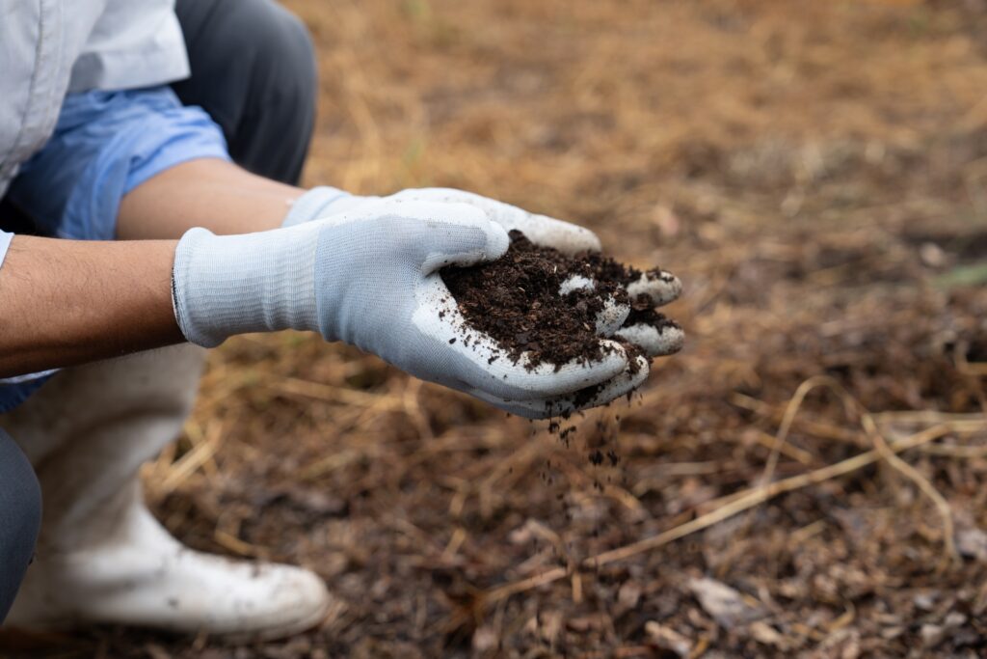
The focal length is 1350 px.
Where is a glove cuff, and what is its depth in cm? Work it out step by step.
Position in the image: (245, 284)
Endpoints: (172, 297), (312, 270)
Span in the image = √((312 − 172)² + (297 − 270)²) = 143 px
True span ≈ 6.7 cm
Depth = focal length × true span / span in the image = 1350 × 6.7 / 143 = 63.3 cm
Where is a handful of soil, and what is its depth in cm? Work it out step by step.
Position in the image: (541, 304)
Endpoints: (450, 290), (671, 322)
Span in the image = √((671 − 450)² + (322 − 290)²) = 223 px
True span ≈ 10.9 cm
Depth = focal length × true span / span in the image = 1350 × 10.9 / 223 = 66.0 cm
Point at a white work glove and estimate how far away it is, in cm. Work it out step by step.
Position in the image: (374, 296)
Endpoints: (176, 249), (626, 360)
Span in the image = √((626 − 176)² + (360 − 249)²) = 463 px
True span ≈ 21.8 cm
Depth = focal length × true span / span in the image = 1350 × 21.8 / 463 = 63.6 cm
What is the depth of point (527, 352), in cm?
62.7
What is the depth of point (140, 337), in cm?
64.5
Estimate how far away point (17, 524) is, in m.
0.64
